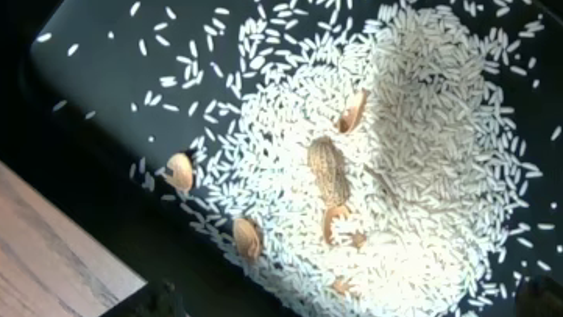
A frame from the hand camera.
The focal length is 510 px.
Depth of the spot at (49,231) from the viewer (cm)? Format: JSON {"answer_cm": 24.1}
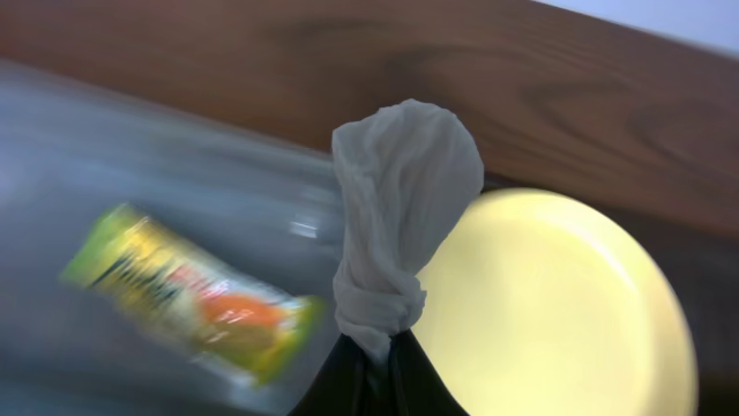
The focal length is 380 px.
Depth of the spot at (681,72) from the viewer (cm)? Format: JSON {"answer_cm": 33.0}
